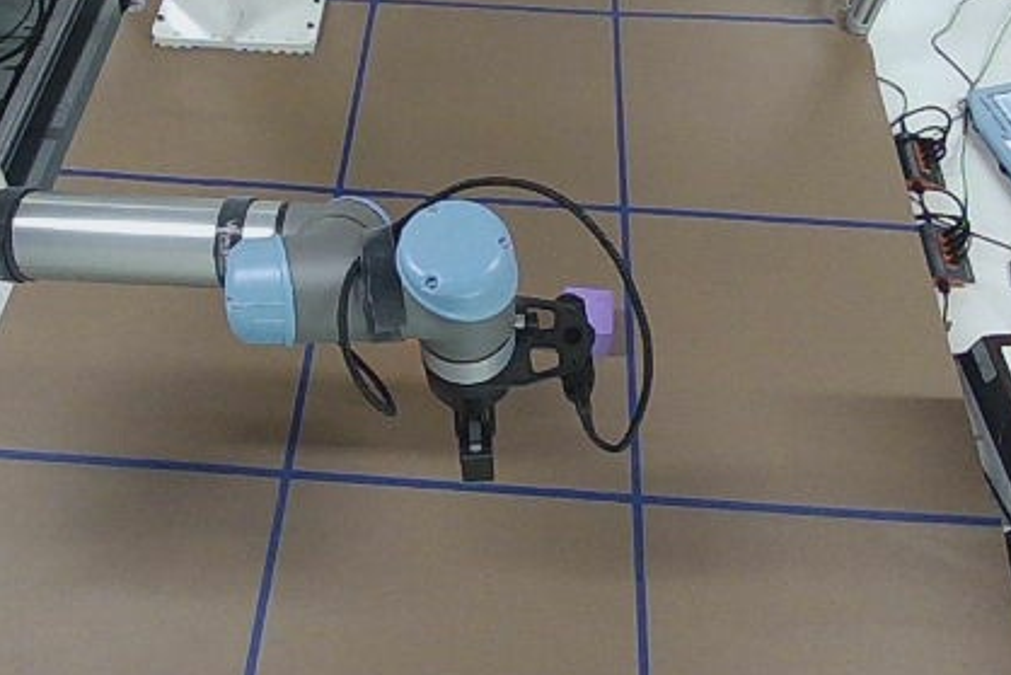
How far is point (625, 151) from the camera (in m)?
1.296
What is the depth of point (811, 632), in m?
0.922
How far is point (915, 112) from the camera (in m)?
1.482
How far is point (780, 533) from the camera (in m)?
0.980
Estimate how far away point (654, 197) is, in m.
1.251
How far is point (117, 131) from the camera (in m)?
1.305
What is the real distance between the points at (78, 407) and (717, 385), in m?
0.766
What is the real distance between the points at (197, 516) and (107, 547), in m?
0.098
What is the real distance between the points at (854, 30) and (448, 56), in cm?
64.7
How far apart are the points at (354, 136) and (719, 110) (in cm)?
54.8
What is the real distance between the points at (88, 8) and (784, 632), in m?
2.470
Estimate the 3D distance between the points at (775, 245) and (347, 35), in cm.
72.6
